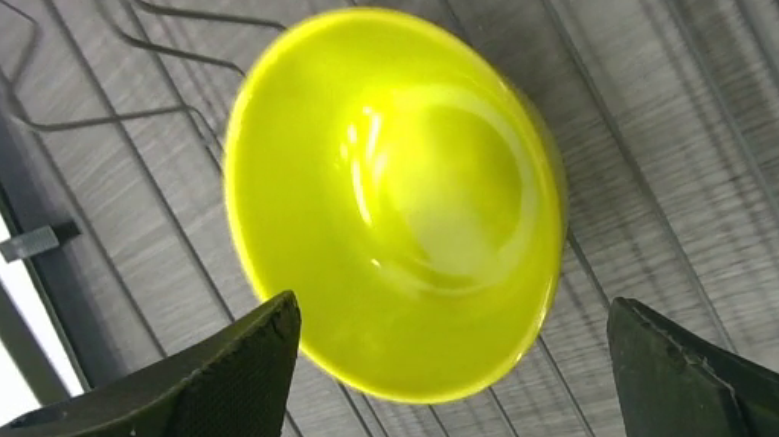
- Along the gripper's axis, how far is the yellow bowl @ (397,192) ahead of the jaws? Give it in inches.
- 2.9 in
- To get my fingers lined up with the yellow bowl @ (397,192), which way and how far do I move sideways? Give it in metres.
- 0.024 m to the left
